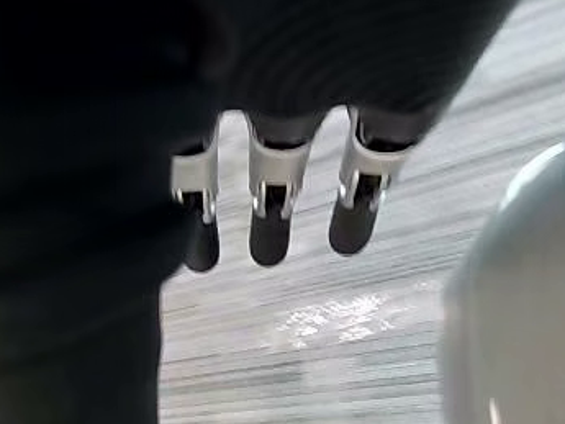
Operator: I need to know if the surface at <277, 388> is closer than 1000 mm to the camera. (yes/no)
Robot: Yes
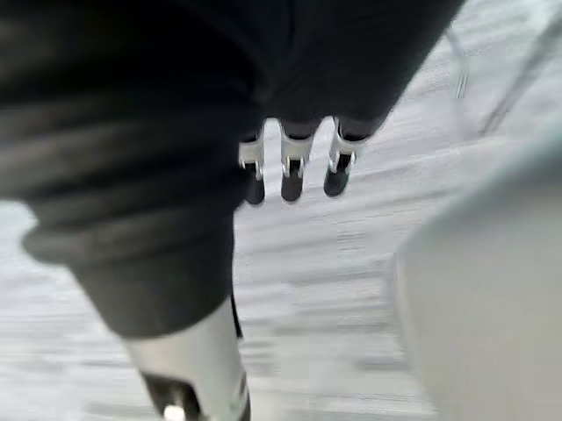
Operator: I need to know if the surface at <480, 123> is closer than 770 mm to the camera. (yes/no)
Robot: Yes
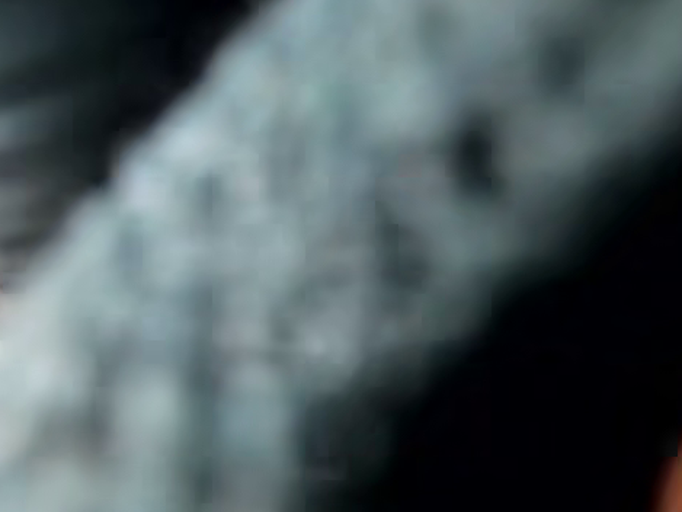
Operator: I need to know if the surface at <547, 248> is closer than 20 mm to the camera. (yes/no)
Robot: No
